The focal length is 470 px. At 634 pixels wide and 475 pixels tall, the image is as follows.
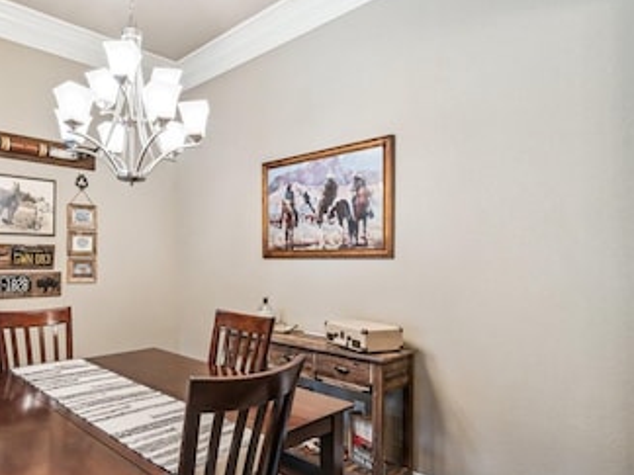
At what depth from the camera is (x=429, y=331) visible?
2565 millimetres

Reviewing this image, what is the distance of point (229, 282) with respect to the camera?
3460mm

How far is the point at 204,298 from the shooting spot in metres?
3.64

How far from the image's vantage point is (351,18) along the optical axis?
292 cm

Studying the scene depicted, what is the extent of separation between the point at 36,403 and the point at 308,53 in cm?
255

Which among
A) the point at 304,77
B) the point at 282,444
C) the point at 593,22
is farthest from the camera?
the point at 304,77

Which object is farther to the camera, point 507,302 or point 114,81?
point 507,302

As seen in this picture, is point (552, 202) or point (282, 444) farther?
point (552, 202)

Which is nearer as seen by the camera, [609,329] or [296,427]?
[296,427]

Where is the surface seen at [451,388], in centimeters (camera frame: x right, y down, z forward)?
(61, 75, 249)

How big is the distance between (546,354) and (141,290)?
2751mm

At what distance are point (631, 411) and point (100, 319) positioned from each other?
3073 millimetres

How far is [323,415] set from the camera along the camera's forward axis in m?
1.63

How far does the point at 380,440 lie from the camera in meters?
2.34

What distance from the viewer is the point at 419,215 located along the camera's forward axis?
262 cm

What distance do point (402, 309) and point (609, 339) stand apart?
0.87 metres

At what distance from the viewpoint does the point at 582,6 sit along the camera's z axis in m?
2.24

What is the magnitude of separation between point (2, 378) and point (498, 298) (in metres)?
2.26

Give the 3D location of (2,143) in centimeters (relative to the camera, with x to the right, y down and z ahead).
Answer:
(-205, -62, 272)

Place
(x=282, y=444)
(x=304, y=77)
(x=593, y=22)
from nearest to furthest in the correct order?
(x=282, y=444) → (x=593, y=22) → (x=304, y=77)

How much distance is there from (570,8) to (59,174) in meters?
3.02

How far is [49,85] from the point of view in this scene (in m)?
3.06

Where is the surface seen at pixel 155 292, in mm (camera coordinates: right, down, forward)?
(-1379, 464, 3731)
